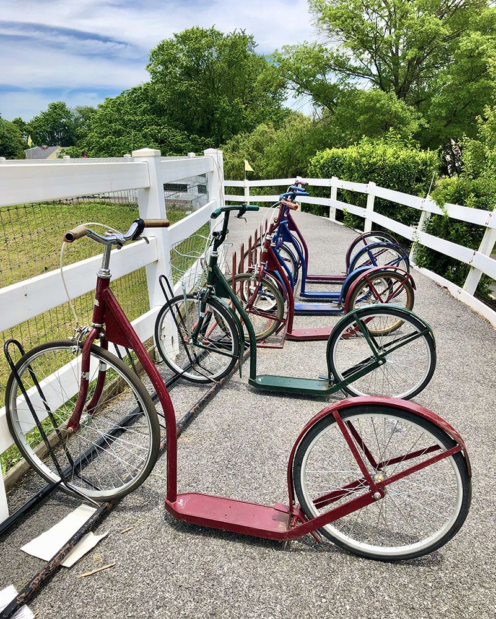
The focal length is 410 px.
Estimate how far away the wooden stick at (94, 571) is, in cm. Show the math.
Edge pixels: (78, 577), (115, 564)
Actual size ≈ 18.1 cm
Size in the image = √((115 − 78)² + (577 − 564)²) = 39 px
Distance = focal length × actual size / size in the image = 410 × 18.1 / 39 = 190.3 cm
